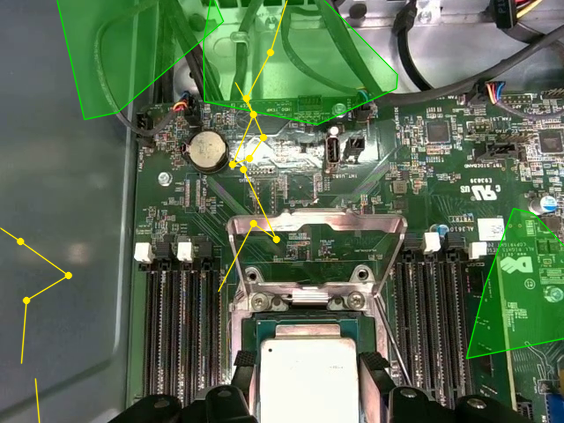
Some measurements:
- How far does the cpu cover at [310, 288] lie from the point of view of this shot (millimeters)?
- 168 mm
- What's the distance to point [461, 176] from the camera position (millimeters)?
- 181 mm
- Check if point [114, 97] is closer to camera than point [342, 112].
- Yes
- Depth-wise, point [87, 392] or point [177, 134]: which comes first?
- Point [87, 392]
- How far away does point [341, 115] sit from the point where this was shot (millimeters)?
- 188 mm
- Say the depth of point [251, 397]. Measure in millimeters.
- 122 mm
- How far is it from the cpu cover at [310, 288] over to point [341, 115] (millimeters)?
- 93 mm
